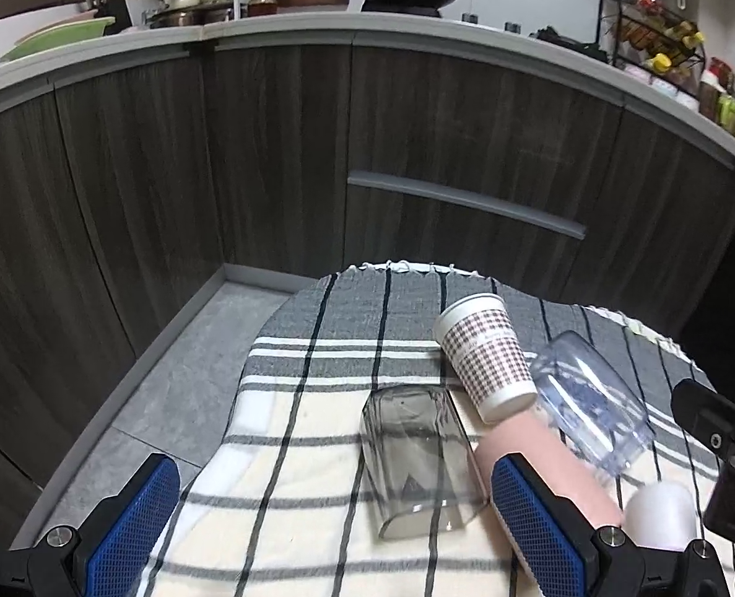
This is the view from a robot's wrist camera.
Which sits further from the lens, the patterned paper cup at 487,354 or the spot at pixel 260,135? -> the spot at pixel 260,135
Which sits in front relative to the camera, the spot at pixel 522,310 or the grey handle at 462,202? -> the spot at pixel 522,310
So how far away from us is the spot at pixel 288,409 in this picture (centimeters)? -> roughly 29.3 centimeters
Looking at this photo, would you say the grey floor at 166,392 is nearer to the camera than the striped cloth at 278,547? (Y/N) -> N
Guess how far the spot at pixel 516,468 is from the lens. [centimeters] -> roughly 9.5 centimeters
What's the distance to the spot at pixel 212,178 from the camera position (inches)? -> roughly 38.2 inches
